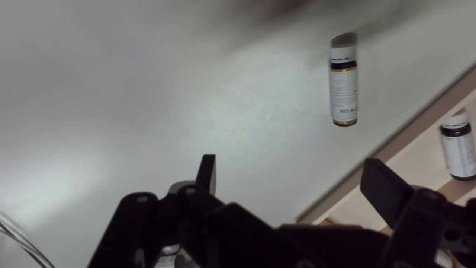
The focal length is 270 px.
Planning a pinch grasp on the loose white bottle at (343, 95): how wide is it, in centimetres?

My estimate is 2.6 centimetres.

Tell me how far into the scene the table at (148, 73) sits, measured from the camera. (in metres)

About 0.302 metres from the camera.

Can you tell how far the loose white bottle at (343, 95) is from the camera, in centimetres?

It's roughly 27.1 centimetres from the lens.

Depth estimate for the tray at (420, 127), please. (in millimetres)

Close to 278 millimetres.

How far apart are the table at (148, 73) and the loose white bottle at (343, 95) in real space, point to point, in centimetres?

Somewhere around 20.9 centimetres.

